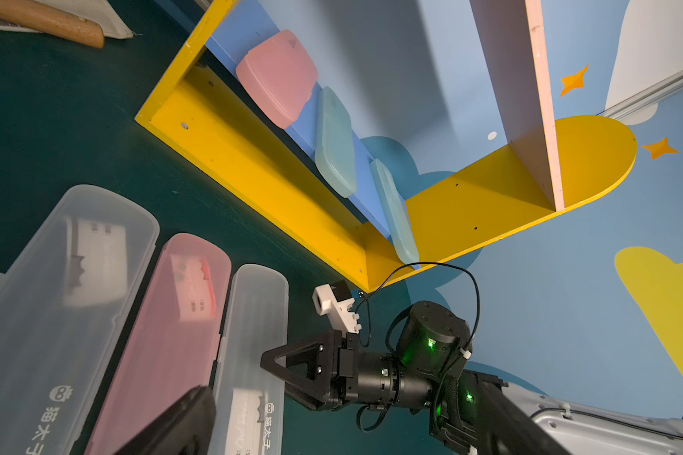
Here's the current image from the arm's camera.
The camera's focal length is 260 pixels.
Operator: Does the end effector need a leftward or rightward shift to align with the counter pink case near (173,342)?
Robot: Left
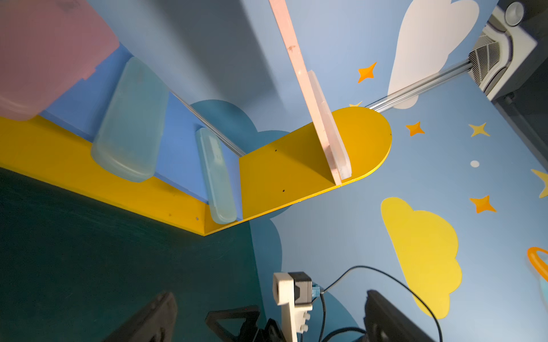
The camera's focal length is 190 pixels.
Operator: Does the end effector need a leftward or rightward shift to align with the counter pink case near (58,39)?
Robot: Left
